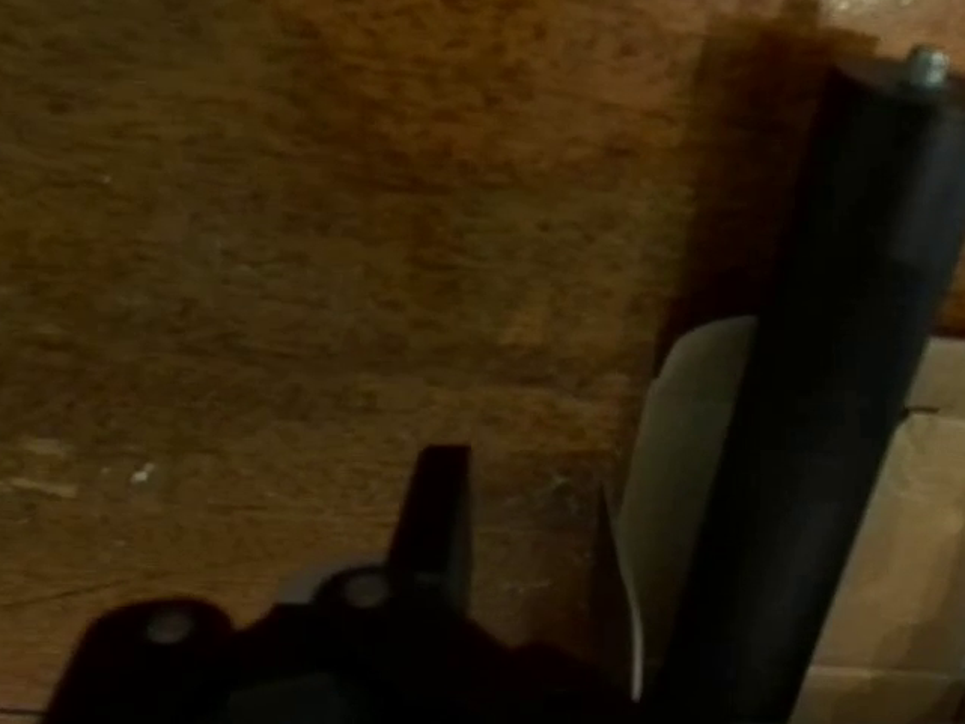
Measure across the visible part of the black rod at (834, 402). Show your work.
Real size ~ 2.4 cm
Opposite edges: (745, 369), (896, 425)
Apparent size = sqrt((896 - 745)**2 + (425 - 369)**2) = 161 px
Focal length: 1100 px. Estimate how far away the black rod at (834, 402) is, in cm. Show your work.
Distance from the camera = focal length * real size / apparent size = 1100 * 2.4 / 161 = 16.4 cm
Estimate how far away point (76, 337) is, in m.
0.18
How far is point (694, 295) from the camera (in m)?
0.19
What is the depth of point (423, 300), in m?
0.18
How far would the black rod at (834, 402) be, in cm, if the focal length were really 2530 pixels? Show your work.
Distance from the camera = focal length * real size / apparent size = 2530 * 2.4 / 161 = 37.7 cm
